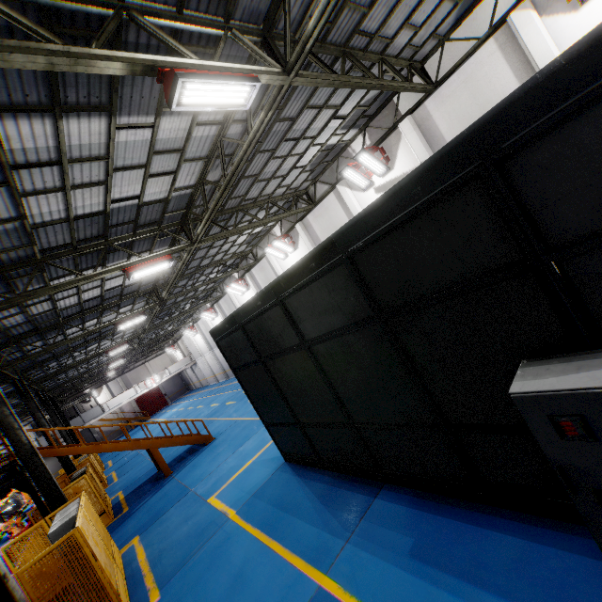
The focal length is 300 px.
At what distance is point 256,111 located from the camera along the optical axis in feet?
27.6

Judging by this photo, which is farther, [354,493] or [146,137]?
[146,137]

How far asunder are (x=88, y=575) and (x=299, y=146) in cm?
1369

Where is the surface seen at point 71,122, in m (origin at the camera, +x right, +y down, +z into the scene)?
(-4.46, -3.47, 5.86)

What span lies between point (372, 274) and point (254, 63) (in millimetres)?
5878

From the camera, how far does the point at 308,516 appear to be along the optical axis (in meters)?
6.23

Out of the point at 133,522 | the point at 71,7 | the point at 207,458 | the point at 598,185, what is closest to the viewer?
the point at 598,185

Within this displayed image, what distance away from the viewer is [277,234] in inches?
795

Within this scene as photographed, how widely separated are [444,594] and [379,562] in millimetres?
1059

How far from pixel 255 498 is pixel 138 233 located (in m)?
9.62

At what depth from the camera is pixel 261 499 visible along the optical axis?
782 cm

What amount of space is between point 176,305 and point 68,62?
941 inches

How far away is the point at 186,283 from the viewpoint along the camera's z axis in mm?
21734

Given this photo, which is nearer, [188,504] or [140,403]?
[188,504]

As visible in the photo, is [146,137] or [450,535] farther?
[146,137]

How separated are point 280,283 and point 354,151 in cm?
1114

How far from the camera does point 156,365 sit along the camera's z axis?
51.3 metres

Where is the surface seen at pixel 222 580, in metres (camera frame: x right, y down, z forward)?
(-1.54, 5.47, 5.89)

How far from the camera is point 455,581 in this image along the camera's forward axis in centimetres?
371

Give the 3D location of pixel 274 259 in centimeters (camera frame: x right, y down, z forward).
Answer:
(-188, -294, 2114)

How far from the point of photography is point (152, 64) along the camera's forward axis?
173 inches

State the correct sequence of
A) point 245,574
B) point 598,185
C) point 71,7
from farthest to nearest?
1. point 245,574
2. point 71,7
3. point 598,185

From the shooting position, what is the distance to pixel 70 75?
507 centimetres
